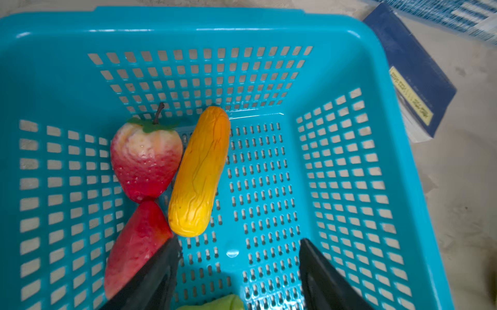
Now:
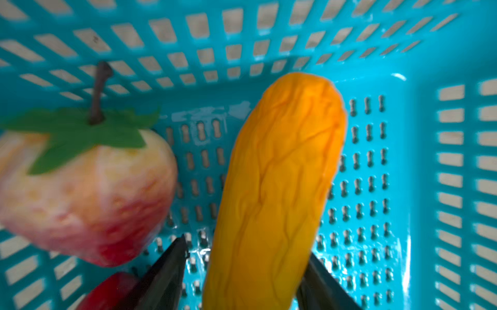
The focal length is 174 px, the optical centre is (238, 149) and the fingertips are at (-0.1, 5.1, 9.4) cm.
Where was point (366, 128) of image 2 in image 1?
[273, 137]
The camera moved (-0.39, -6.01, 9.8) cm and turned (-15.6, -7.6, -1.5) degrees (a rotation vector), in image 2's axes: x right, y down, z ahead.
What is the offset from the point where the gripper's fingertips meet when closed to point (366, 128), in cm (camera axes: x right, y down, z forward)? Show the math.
Match in image 1: (273, 137)
Lens distortion: small
Without the rotation = (273, 137) rotated by (15.6, 7.6, 1.5) degrees = (302, 87)
Disparity in x = 302 - 366 = -64 px
Pixels from centre = 302 - 238 = 64 px
Depth = (focal length * move right - pixels from centre * move ahead) / disparity = (174 * (-0.39) - 64 * 9.8) / (-64) = (-67.86 - 627.2) / (-64) = -695.06 / (-64) = 10.9 cm
Right of the camera = (x - centre x) * depth / focal length = (366 - 238) * 10.9 / 174 = 8.0 cm
Down from the camera = (y - centre y) * depth / focal length = (128 - 149) * 10.9 / 174 = -1.3 cm
From the fingertips = (right, down, depth) - fingertips = (8.0, -1.3, 10.9) - (-0.1, 5.1, 9.4) = (8.1, -6.4, 1.5) cm
Between the fingers? no
